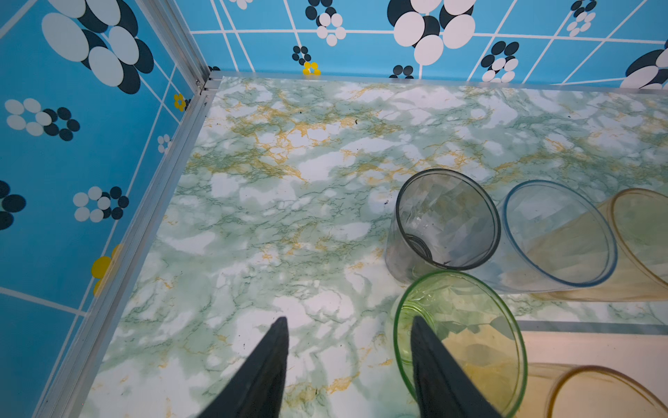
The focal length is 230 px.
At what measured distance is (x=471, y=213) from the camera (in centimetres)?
22.4

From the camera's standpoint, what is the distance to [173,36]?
0.431 meters

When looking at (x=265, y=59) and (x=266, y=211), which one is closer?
(x=266, y=211)

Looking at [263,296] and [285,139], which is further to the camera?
[285,139]

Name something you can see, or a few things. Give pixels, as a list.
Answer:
- green glass (459, 337)
- tall grey glass (446, 220)

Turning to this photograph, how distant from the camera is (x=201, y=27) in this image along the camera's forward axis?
44.0cm

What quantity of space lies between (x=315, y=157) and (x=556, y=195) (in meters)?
0.307

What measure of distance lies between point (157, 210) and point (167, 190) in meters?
0.032

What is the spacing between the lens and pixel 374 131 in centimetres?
42.0

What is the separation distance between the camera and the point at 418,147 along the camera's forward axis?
404 millimetres

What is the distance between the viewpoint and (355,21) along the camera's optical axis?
16.81 inches

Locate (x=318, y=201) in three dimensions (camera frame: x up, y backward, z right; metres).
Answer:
(-0.007, -0.357, -0.039)

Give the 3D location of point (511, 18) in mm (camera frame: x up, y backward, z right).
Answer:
(297, -416, 297)

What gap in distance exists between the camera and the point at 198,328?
28.2 centimetres

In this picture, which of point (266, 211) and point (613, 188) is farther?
point (613, 188)

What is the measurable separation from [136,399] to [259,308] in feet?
0.473

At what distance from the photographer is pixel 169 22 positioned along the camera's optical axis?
1.357ft

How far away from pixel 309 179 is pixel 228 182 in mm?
128
